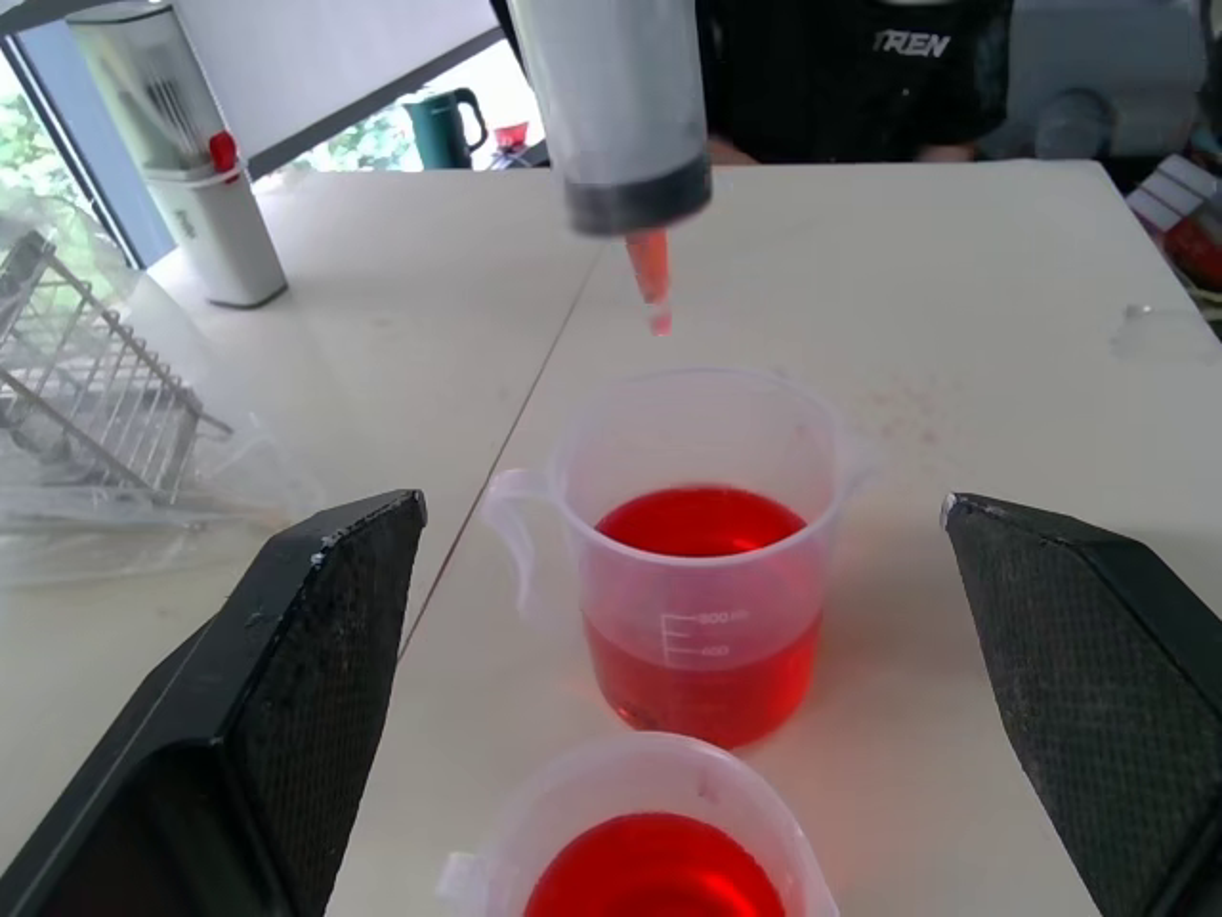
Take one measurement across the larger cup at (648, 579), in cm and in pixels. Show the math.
Physical size ≈ 12.5 cm
Endpoints: (615, 709), (703, 369)
Size in pixels = √((703 − 615)² + (709 − 369)²) = 351 px
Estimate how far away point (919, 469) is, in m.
0.36
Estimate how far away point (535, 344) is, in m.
0.48
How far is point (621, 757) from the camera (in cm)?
18.7
